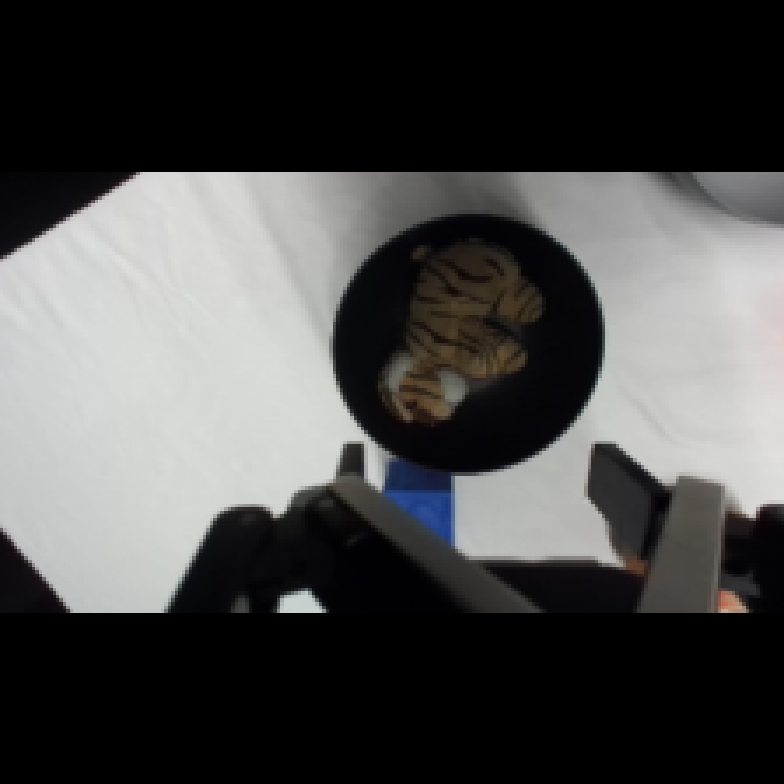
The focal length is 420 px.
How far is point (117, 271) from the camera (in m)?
0.340
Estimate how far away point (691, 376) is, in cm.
32.5
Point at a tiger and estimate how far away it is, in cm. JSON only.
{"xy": [467, 299], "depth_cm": 27.7}
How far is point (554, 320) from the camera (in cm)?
29.8
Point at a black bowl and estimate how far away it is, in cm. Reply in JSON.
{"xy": [509, 421], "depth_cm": 32.5}
